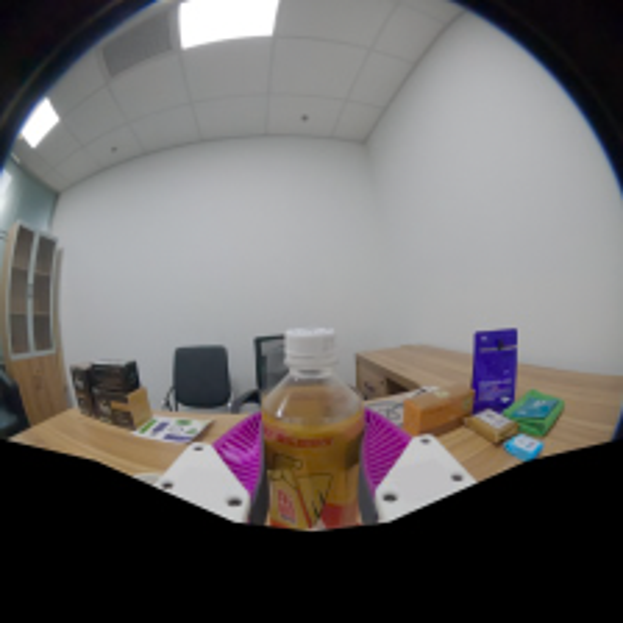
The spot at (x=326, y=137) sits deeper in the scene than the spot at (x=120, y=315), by 0.34 m.
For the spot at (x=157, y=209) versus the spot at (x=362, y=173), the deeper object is the spot at (x=362, y=173).
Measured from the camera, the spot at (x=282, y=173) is 1.67 m away.
